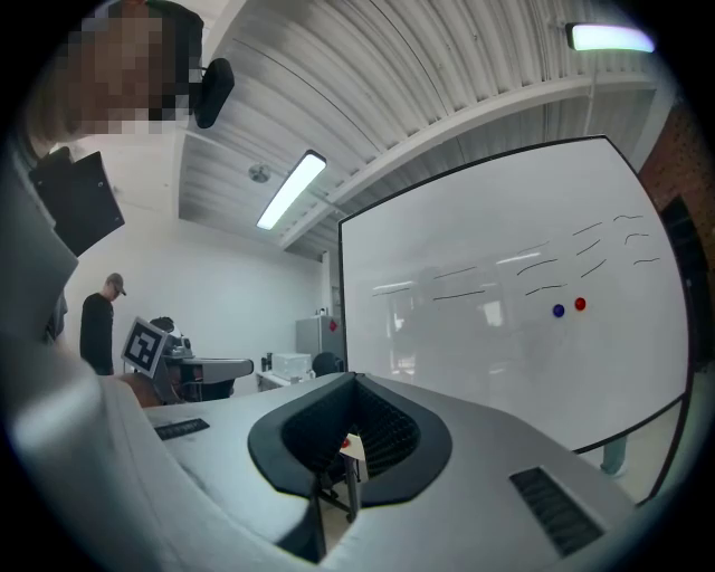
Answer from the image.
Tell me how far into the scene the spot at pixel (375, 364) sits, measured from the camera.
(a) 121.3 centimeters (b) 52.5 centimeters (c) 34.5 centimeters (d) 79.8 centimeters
b
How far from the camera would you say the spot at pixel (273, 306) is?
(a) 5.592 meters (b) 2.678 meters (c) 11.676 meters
b
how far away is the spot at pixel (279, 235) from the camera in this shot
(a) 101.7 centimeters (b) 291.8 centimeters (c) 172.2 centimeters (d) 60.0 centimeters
b
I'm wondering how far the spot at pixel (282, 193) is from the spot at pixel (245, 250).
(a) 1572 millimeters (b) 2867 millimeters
a
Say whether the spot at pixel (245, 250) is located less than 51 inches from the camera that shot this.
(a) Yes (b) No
b
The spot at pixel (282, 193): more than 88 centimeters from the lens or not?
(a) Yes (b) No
a
